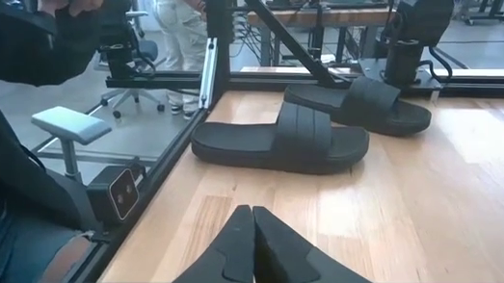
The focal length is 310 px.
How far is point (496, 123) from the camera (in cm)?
48.2
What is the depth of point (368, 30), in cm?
175.8
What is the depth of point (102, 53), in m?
0.71
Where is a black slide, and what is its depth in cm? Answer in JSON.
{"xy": [298, 145], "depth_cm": 38.2}
